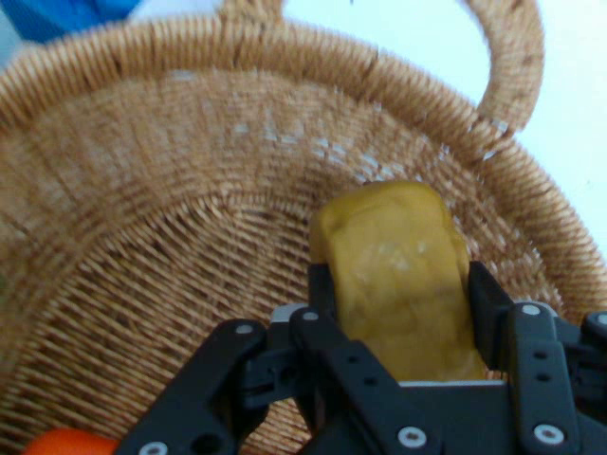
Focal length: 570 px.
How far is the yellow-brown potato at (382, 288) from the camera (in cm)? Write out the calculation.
True size ≈ 4.3 cm
Edge pixels: (336, 296), (468, 274)
Size in pixels = sqrt((468 - 336)^2 + (296 - 274)^2) = 134 px
Distance = focal length * true size / size in pixels = 570 * 4.3 / 134 = 18.3 cm
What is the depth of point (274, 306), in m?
0.250
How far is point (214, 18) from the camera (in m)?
0.193
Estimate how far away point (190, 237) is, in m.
0.251
